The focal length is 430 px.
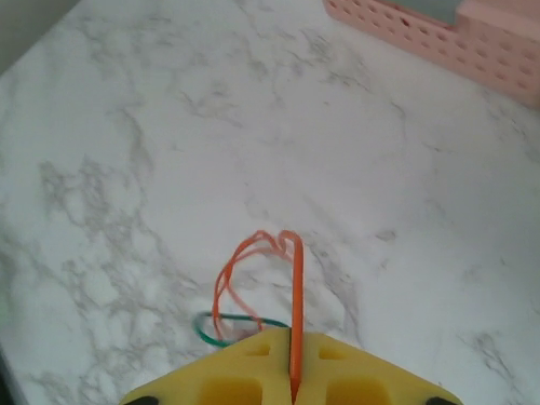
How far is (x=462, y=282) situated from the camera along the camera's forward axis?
0.256m

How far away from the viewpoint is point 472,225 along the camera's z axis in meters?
0.265

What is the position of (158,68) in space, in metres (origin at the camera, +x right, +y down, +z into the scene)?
(-0.109, -0.132, 0.420)

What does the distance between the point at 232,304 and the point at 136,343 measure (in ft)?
0.263

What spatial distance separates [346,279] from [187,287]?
0.391 feet

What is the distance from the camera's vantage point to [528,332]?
23.5 centimetres

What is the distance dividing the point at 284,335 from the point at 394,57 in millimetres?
297

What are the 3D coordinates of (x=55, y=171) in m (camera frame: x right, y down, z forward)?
(-0.205, -0.030, 0.417)

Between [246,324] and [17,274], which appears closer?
[246,324]

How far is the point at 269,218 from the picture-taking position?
318mm

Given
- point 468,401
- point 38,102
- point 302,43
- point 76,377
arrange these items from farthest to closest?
point 38,102 → point 302,43 → point 76,377 → point 468,401

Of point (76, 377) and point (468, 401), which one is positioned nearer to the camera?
point (468, 401)

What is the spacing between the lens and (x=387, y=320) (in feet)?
0.867

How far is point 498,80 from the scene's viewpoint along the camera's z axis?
0.273 m

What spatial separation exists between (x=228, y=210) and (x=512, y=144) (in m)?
0.207

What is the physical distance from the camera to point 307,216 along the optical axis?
30.8cm

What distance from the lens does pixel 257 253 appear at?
0.312 metres
